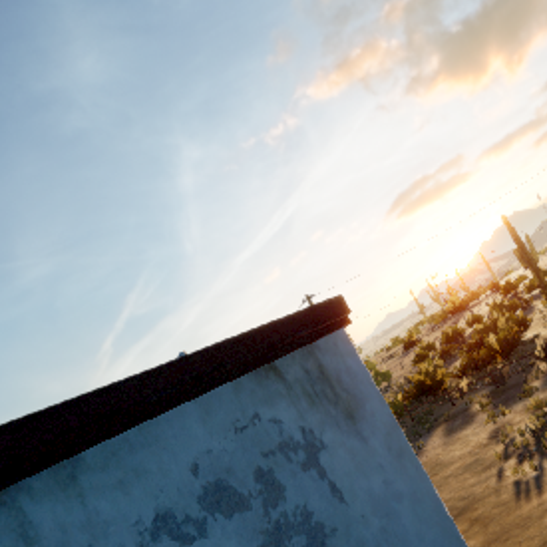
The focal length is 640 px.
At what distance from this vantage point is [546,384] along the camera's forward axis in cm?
2271

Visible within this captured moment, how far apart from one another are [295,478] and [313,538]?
0.40m

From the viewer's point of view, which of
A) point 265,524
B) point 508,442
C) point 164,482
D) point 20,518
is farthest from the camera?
point 508,442

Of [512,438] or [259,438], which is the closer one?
[259,438]

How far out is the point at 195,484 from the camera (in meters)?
3.65

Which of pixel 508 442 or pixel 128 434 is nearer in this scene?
pixel 128 434

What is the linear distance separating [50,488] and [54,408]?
39cm

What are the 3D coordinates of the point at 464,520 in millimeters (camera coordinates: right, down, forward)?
(4454, 5810, 13860)

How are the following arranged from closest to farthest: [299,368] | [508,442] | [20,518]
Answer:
[20,518] < [299,368] < [508,442]

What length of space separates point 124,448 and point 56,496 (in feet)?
1.50

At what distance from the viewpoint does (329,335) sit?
5.16 m

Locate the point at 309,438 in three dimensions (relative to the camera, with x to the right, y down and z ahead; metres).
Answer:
(0.26, 1.21, 4.42)

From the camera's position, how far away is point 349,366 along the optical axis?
5.12 m

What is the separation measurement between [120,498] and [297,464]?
1.33 m

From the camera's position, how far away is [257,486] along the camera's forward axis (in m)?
3.92

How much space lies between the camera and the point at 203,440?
3.85 metres

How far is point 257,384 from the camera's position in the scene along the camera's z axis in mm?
4369

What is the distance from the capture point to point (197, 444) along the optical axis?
3804mm

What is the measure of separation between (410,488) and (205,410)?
1.95 m

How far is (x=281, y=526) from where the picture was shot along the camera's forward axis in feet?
12.7

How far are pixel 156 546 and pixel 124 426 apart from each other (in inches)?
26.1

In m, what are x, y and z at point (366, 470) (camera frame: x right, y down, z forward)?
(0.72, 1.52, 4.63)

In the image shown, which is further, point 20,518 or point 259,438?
point 259,438
